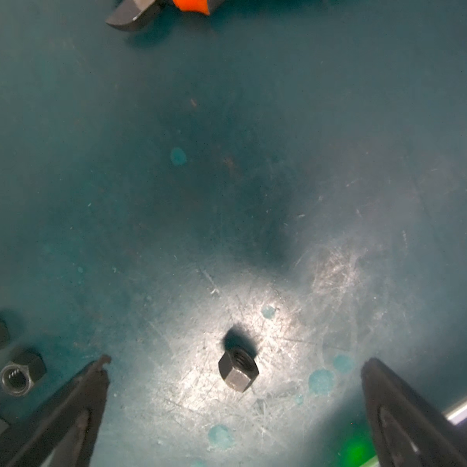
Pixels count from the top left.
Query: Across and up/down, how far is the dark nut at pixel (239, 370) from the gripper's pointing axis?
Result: Right by 0.2 in, then down by 1.8 in
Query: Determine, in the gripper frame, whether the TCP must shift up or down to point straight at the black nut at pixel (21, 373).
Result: Down
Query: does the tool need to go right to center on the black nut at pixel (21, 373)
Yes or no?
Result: No
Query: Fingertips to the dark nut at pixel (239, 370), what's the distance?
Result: Roughly 2.2 in
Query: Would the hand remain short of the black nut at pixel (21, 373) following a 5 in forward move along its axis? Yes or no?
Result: No
